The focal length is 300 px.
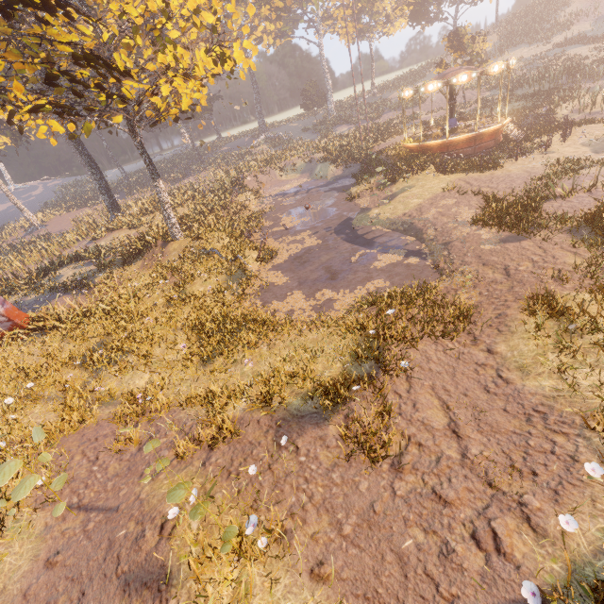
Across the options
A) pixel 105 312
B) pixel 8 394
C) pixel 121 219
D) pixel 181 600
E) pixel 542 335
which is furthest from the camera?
pixel 121 219

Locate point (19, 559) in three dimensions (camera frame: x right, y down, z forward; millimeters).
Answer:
(-5239, 4767, 5598)

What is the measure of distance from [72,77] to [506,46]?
6300 centimetres

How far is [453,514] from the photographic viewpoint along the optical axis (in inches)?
177

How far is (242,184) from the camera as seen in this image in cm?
3056

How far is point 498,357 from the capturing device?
6.74 metres

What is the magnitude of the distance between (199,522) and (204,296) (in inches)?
380

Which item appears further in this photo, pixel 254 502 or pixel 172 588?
pixel 254 502

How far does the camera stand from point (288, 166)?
3475 centimetres

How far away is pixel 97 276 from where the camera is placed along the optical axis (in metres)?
19.0

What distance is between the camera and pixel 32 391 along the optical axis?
396 inches

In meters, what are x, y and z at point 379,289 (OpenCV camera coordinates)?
(2.86, -0.47, 11.09)

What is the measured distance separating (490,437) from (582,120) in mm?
27990

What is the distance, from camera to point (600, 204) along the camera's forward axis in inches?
440

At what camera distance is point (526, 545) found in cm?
397

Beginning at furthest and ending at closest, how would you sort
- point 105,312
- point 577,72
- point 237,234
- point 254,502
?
point 577,72 → point 237,234 → point 105,312 → point 254,502

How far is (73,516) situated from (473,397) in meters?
8.44

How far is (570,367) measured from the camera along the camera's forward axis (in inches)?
228

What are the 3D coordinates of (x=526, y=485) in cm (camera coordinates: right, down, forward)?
(340, 279, 459)

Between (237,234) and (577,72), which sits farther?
(577,72)

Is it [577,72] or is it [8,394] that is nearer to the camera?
[8,394]

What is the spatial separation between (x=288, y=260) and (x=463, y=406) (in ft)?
36.4

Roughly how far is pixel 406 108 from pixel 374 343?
47302 mm
